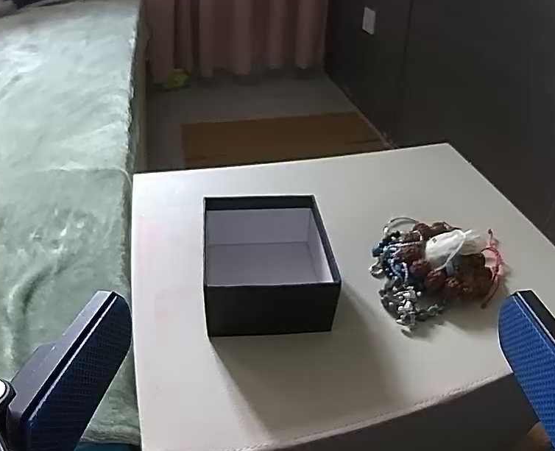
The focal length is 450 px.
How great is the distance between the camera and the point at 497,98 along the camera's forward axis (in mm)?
949

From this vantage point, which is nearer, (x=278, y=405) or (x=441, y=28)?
(x=278, y=405)

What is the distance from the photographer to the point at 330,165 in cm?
57.2

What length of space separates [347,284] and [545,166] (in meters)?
0.677

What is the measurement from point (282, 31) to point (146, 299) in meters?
1.655

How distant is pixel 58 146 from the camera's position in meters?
0.586

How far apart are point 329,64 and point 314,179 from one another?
1.566 metres

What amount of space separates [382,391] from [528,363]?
0.251 metres

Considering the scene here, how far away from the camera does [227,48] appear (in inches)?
70.44

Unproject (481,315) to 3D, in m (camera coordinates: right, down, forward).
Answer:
(0.181, 0.086, 0.376)

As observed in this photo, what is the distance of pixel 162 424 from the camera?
29.3 centimetres

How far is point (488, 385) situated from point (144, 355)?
0.890 ft

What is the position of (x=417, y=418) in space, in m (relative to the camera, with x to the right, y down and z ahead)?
(0.103, 0.151, 0.315)

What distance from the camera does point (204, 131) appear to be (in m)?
1.551

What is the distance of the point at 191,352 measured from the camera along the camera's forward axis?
347mm

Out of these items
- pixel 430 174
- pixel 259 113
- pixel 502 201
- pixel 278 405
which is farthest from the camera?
pixel 259 113

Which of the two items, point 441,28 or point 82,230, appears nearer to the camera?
point 82,230

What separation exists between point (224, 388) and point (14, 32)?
1.244 m

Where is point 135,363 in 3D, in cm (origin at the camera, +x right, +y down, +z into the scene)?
(-11.2, 11.0, 33.3)

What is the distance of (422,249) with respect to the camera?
0.414 m

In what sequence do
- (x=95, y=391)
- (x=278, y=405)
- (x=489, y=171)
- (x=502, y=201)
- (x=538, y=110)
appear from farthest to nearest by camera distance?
(x=489, y=171), (x=538, y=110), (x=502, y=201), (x=278, y=405), (x=95, y=391)

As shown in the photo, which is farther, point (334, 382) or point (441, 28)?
point (441, 28)

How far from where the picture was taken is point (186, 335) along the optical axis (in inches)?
14.12
